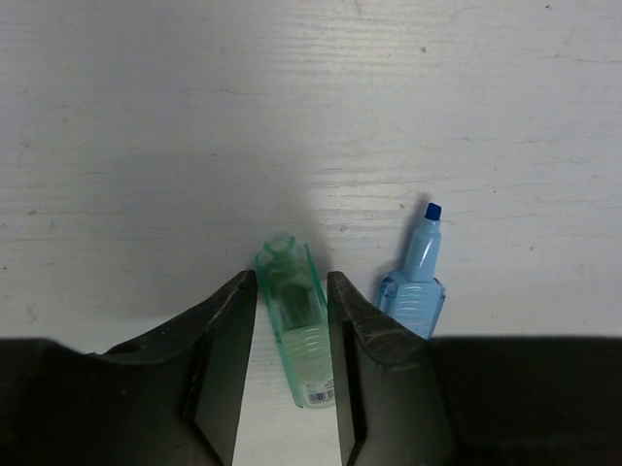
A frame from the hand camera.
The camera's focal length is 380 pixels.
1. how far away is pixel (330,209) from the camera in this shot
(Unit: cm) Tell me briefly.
Pixel (330,209) sits 14.2 centimetres from the camera.
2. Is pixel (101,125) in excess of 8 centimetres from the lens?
Yes.
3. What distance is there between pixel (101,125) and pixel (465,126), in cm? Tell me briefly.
As the crow flies, pixel (101,125) to pixel (465,126) is 12.2 centimetres.
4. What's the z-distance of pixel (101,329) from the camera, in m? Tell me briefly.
The distance between the lens and pixel (101,329) is 0.149 metres.
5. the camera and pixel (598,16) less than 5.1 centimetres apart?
No.
